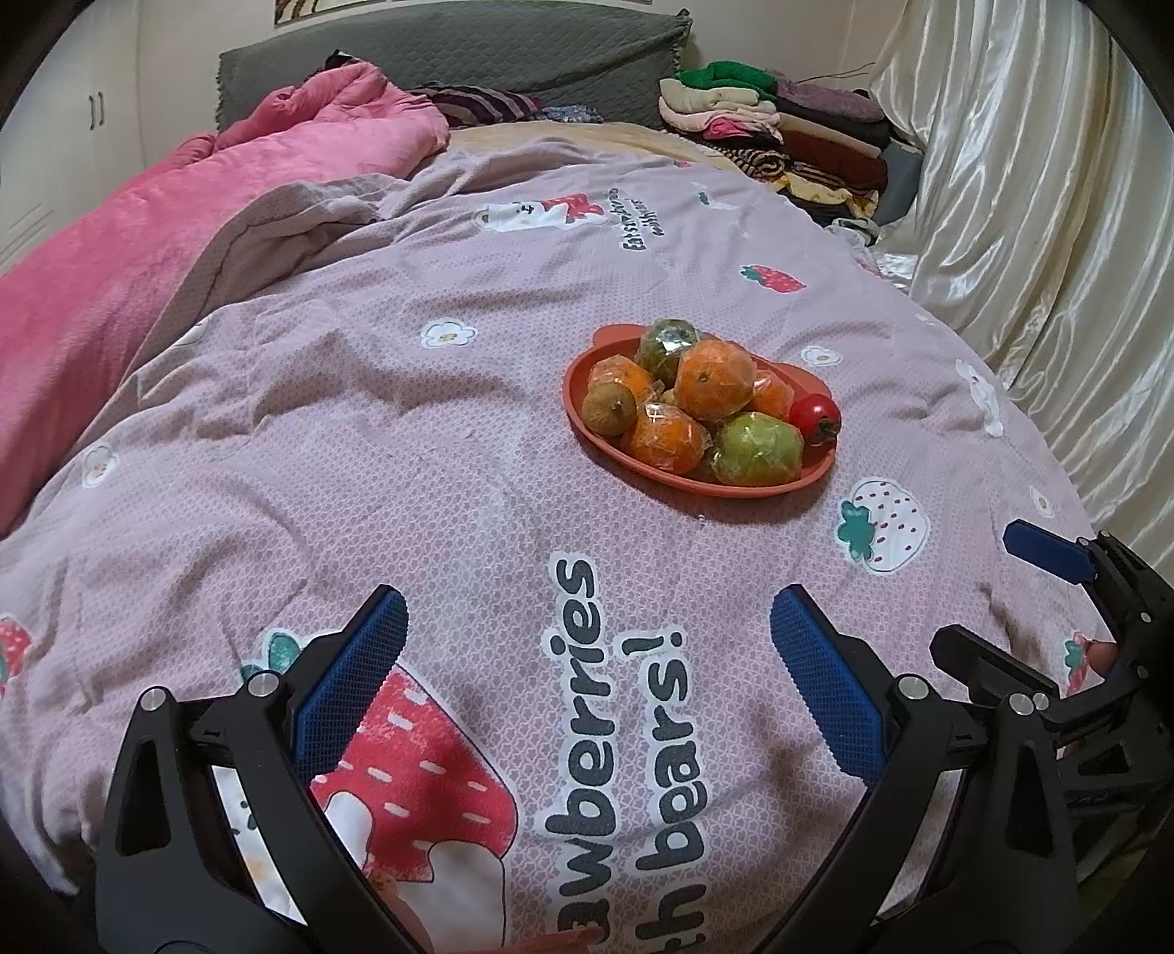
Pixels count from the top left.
Splitting the image with a vertical line between the brown fruit at pixel (609, 405) and the red tomato at pixel (817, 415), is the red tomato at pixel (817, 415) in the left or right part? Answer in JSON. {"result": "right"}
Which side, right or left, should the arm veer to avoid clipping the red tomato at pixel (817, 415)? Answer in JSON. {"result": "left"}
